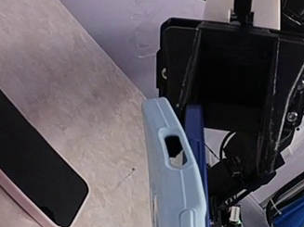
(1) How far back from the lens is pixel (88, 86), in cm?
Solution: 47.5 cm or so.
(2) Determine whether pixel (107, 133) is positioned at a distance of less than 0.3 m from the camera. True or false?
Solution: False.
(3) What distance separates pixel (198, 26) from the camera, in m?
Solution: Around 0.191 m.
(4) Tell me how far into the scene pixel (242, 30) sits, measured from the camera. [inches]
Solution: 7.3 in from the camera.
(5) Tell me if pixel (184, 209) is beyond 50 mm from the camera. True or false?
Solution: True.
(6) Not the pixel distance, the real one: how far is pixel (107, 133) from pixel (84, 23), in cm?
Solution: They're about 35.0 cm apart.
